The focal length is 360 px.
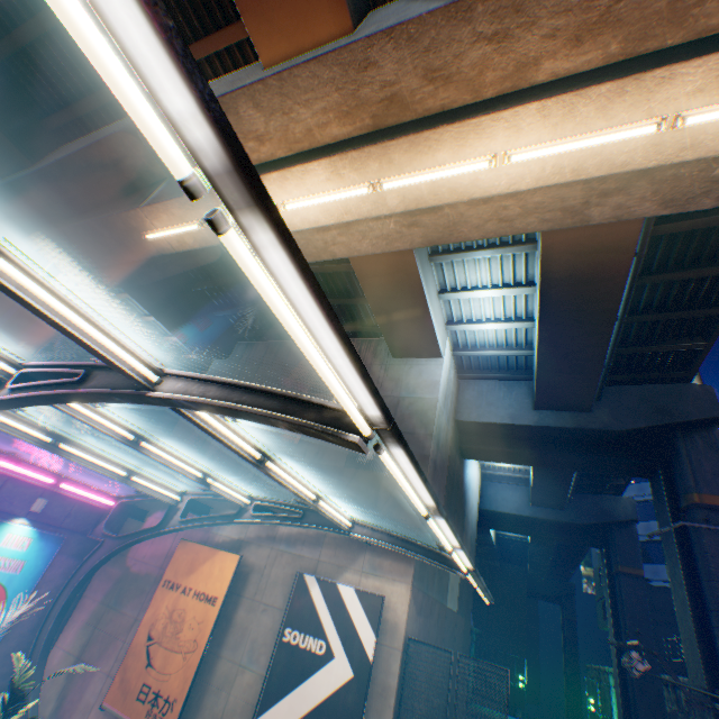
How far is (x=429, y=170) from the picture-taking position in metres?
7.07

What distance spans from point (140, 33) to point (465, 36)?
22.2 feet

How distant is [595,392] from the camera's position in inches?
575

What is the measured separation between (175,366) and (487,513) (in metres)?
24.4

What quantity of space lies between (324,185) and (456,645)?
788 inches

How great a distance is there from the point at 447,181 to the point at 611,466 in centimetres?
1433

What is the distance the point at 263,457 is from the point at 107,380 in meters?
2.74

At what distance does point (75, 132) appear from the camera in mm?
12008

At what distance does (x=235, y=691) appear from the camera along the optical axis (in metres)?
9.88

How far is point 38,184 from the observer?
35.8 ft

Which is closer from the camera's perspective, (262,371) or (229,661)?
(229,661)

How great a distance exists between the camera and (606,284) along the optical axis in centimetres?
985

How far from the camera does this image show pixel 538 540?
108ft

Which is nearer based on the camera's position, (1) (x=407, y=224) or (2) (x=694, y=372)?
(1) (x=407, y=224)

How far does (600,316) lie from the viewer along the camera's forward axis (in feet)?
35.3

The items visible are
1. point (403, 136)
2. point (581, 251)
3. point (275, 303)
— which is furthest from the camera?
point (581, 251)

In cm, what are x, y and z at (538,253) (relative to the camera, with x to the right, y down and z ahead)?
(486, -288, 975)

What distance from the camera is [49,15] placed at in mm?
9203

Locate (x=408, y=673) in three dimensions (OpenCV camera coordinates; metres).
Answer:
(1.22, 7.85, 8.99)

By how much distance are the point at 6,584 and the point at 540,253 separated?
1871 centimetres

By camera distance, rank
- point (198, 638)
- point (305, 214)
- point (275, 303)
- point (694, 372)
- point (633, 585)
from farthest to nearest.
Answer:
1. point (633, 585)
2. point (694, 372)
3. point (198, 638)
4. point (305, 214)
5. point (275, 303)

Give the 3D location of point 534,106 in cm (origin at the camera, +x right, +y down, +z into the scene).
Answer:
(285, -413, 586)

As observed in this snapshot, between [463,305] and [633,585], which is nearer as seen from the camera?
[463,305]
